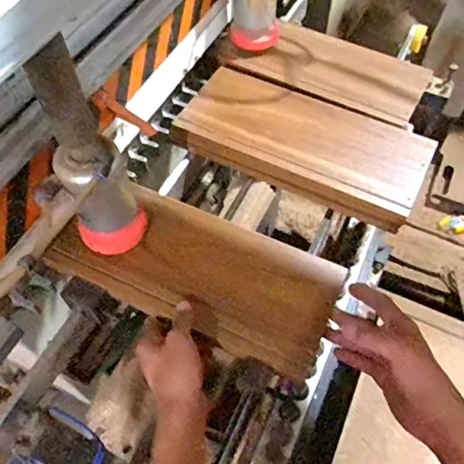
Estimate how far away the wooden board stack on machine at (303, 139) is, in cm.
67.1
